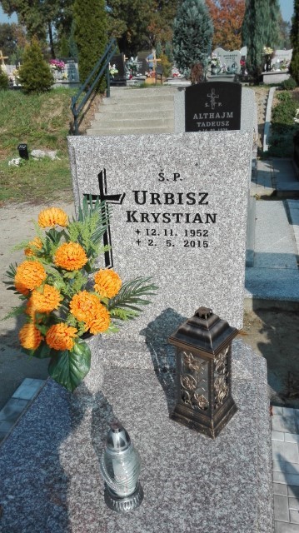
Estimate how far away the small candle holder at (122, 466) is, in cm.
100.2
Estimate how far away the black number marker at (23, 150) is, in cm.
615.0
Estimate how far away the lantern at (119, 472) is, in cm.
100.2
